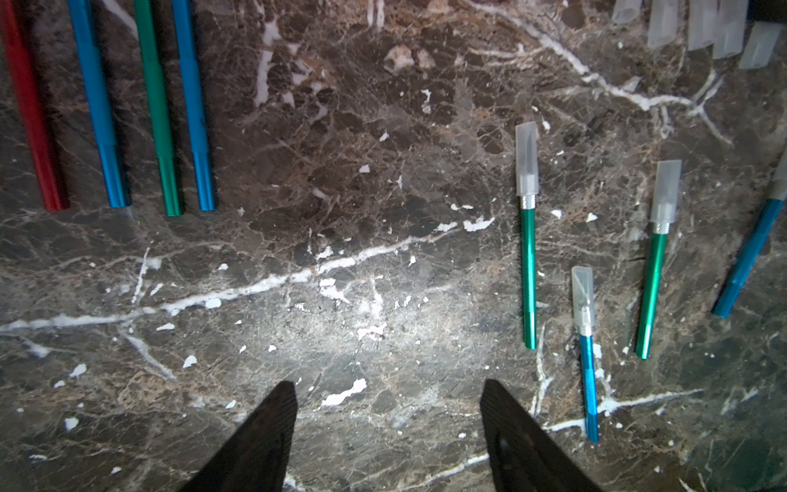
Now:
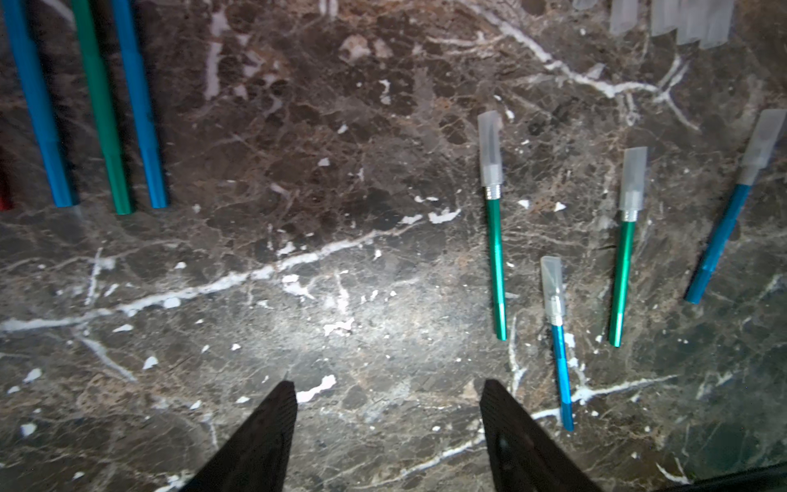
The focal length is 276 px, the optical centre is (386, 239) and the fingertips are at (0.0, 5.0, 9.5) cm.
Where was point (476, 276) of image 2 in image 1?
[507, 284]
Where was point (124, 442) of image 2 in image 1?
[161, 438]
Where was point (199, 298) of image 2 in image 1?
[239, 299]
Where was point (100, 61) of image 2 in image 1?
[158, 67]
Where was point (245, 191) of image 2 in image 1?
[288, 195]
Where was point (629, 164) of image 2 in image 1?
[662, 177]
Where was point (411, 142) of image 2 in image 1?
[449, 151]
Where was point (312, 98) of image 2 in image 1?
[356, 106]
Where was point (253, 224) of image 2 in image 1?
[294, 228]
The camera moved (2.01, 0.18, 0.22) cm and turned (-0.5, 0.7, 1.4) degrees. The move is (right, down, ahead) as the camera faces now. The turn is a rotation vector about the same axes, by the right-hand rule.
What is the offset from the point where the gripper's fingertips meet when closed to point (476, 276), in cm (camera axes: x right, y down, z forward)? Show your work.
Match in image 1: (507, 284)
Lens distortion: small
Without the rotation = (507, 284) rotated by (0.5, -0.7, -1.4) degrees = (504, 278)
Shift in x = 504 - 476 = 28 px
Pixels from centre = 504 - 386 = 118 px
Depth = (focal length × move right - pixels from centre × move ahead) / shift = (276 × 2.01 - 118 × 0.22) / 28 = (554.76 - 25.96) / 28 = 528.8 / 28 = 18.9 cm
Right of the camera = (x - centre x) × depth / focal length = (476 - 386) × 18.9 / 276 = 6.2 cm
Down from the camera = (y - centre y) × depth / focal length = (276 - 239) × 18.9 / 276 = 2.5 cm
Offset = (right, down, depth) - fingertips = (6.2, 2.5, 18.9) - (0.0, 5.0, 9.5) = (6.2, -2.5, 9.4) cm
Would closing now pinch that exact spot? no
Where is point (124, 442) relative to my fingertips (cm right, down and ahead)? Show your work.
Match in image 1: (161, 438)
Lens distortion: small
Without the rotation = (161, 438) rotated by (0.5, -0.7, -1.4) degrees = (162, 442)
Shift in x = 162 - 124 = 38 px
Pixels from centre = 162 - 386 = -224 px
Depth = (focal length × move right - pixels from centre × move ahead) / shift = (276 × 2.01 - (-224) × 0.22) / 38 = (554.76 - (-49.28)) / 38 = 604.04 / 38 = 15.9 cm
Right of the camera ≈ -15.1 cm
Down from the camera ≈ 11.0 cm
Offset = (right, down, depth) - fingertips = (-15.1, 11.0, 15.9) - (0.0, 5.0, 9.5) = (-15.1, 6.0, 6.4) cm
Would closing now pinch that exact spot? no
